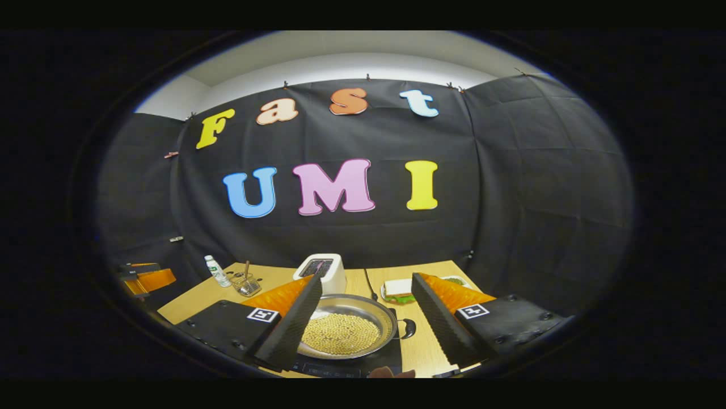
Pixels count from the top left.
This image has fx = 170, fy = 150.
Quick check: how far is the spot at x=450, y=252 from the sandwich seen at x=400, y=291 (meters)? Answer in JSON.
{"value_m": 0.525}
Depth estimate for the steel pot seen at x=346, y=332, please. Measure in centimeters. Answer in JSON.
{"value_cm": 31.8}
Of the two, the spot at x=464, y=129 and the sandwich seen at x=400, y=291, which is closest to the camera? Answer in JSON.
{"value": "sandwich seen at x=400, y=291"}
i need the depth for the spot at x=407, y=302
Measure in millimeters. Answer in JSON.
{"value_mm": 474}
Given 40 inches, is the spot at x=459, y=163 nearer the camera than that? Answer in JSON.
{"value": true}
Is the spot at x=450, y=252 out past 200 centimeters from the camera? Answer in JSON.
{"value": false}
